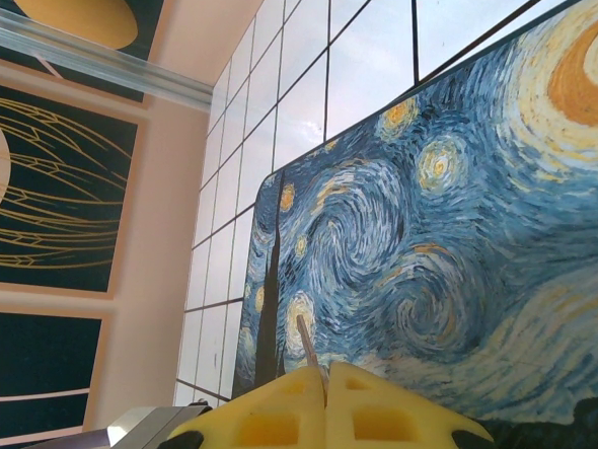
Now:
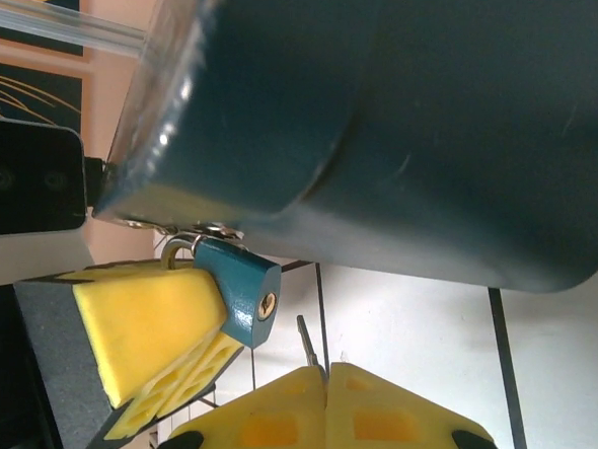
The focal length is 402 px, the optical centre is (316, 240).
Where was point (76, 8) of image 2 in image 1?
[144, 58]
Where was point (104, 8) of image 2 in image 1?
[171, 61]
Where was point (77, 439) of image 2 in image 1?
out of view
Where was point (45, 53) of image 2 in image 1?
[106, 97]
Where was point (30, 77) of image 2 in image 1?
[89, 120]
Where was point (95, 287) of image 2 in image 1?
out of view
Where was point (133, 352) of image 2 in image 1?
out of view
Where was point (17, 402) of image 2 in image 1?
out of view
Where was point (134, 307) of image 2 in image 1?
out of view
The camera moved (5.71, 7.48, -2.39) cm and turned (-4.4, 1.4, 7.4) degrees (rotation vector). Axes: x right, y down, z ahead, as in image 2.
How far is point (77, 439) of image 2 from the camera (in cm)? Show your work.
In image 1: out of view, so can't triangulate
Depth ≈ 11.2 cm
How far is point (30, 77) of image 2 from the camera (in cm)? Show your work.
In image 1: (89, 120)
Lens distortion: small
Without the rotation = (89, 120) rotated by (4.4, -1.4, -7.4) degrees = (54, 116)
Parallax in y = 116 - 77 = 39 px
Pixels from centre = 116 - 240 = -124 px
Depth = (focal length * move down - pixels from centre * move ahead) / parallax = (402 * 7.48 - (-124) * (-2.39)) / 39 = (3006.96 - 296.36) / 39 = 2710.6 / 39 = 69.5 cm
